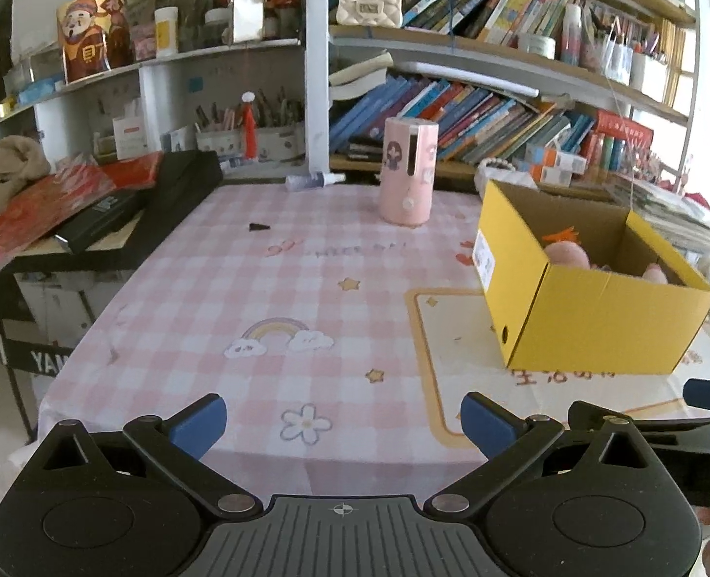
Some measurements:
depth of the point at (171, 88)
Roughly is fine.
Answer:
77 cm
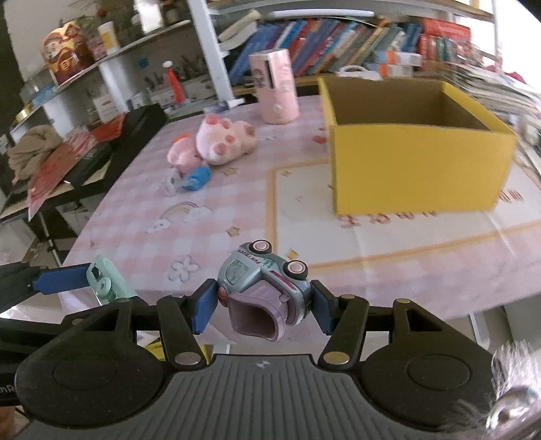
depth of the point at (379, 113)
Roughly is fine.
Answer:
38 cm
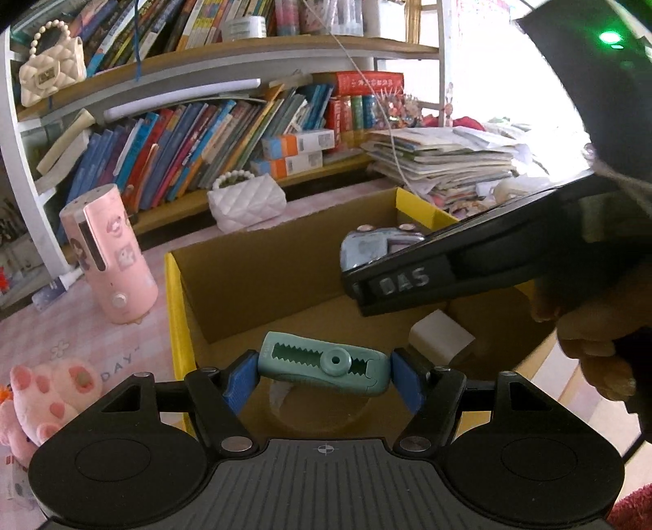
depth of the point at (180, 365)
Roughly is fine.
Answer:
14 cm
